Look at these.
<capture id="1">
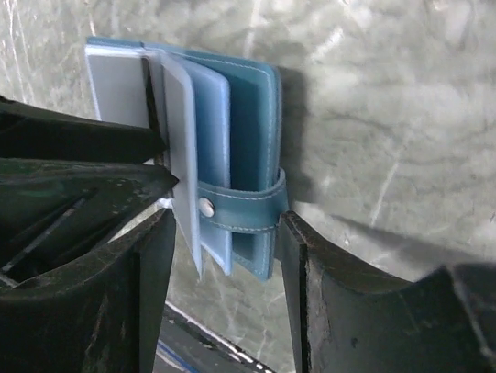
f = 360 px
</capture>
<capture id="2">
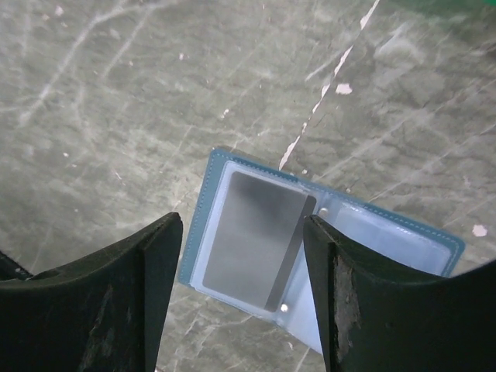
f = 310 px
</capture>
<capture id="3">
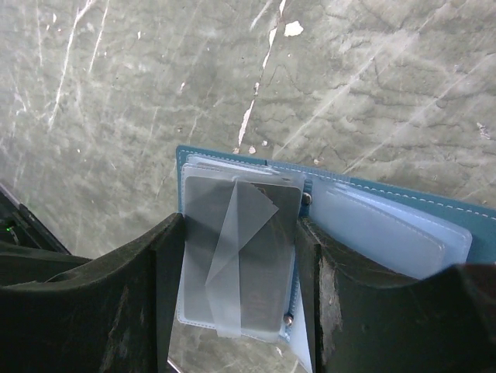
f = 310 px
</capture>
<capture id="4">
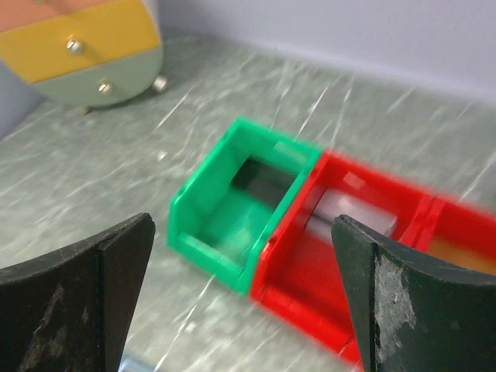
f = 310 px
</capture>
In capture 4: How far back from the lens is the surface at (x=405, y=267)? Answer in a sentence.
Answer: The surface at (x=405, y=267) sits about 8.0cm away.
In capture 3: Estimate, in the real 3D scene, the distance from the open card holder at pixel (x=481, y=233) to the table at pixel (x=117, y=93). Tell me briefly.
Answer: 22.1cm or so.
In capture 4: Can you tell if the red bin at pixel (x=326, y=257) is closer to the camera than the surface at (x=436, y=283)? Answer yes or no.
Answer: No
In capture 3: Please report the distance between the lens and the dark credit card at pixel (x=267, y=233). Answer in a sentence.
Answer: The camera is 14.6cm from the dark credit card at pixel (x=267, y=233).
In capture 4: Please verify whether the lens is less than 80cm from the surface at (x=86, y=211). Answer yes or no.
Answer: Yes
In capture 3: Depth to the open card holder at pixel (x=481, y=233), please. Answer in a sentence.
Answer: It's 10.9cm away.
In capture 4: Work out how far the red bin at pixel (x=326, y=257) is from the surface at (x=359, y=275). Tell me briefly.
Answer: Around 25.8cm, point to point.
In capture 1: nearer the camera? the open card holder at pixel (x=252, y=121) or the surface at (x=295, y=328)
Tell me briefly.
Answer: Going with the surface at (x=295, y=328).
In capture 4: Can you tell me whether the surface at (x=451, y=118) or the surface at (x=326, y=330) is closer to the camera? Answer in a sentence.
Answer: The surface at (x=326, y=330) is closer.
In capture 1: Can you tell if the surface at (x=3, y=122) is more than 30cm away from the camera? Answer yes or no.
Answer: No
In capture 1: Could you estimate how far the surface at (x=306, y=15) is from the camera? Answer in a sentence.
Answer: It's 12.9cm away.
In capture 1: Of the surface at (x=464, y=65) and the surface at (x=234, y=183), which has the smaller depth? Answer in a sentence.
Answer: The surface at (x=464, y=65) is the nearer one.
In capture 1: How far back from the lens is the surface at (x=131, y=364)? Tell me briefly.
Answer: Around 8.9cm.
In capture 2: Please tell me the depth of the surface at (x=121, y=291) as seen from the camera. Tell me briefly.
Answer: Estimated at 8.5cm.
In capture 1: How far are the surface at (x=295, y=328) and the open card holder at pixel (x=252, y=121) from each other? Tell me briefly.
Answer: Somewhere around 7.7cm.
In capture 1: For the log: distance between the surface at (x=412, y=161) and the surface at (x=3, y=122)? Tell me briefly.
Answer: Around 18.2cm, point to point.
